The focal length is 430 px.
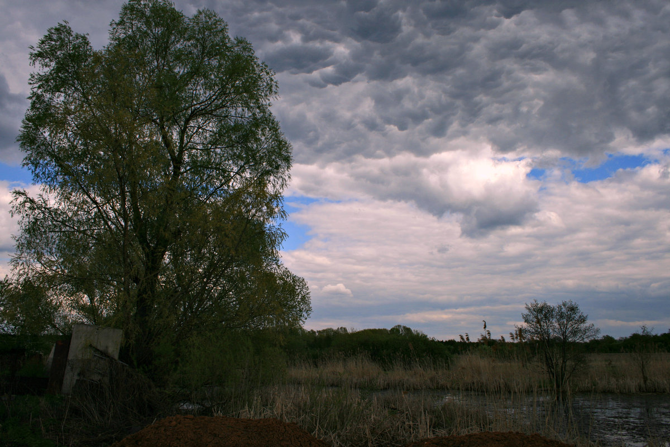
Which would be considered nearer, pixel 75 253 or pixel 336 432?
pixel 336 432

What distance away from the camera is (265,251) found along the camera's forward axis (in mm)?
13781

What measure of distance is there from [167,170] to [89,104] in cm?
275

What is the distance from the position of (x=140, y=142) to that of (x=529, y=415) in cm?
1122

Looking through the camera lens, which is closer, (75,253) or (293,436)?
(293,436)

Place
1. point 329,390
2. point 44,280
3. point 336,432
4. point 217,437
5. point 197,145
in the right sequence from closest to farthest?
point 217,437 < point 336,432 < point 329,390 < point 44,280 < point 197,145

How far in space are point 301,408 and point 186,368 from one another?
2.59 m

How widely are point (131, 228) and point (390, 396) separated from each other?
8.42 metres

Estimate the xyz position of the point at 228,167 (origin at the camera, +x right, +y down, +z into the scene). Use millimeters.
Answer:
(-3897, -2025, 15844)

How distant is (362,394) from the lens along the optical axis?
8273 mm

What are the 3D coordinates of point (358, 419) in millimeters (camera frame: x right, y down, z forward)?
(370, 3061, 6781)

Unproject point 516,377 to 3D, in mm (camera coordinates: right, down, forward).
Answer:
(5483, 4655, 13156)

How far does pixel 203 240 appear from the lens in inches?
450

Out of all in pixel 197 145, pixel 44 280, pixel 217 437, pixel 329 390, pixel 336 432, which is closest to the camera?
pixel 217 437

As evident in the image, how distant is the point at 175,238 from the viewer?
40.7 feet

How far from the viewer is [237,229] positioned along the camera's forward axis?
11422 millimetres

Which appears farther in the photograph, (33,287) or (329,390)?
(33,287)

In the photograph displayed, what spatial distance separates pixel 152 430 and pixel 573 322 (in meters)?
10.6

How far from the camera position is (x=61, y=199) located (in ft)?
42.7

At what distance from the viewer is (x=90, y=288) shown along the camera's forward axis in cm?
1186

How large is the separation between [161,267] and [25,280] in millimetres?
3808

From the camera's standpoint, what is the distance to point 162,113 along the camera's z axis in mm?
14109

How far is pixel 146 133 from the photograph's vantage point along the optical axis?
1213cm
